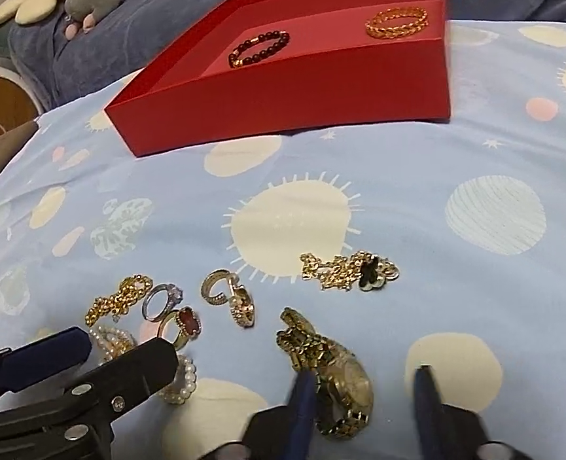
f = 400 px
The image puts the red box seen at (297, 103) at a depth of 0.229 m.
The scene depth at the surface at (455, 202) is 0.170 m.
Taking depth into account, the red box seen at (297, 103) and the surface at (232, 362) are 0.148 m apart.
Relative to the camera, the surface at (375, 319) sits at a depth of 0.148 m.
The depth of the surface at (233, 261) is 0.193 m.
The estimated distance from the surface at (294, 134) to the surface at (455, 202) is 0.113 m.
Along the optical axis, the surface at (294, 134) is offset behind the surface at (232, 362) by 0.088 m.
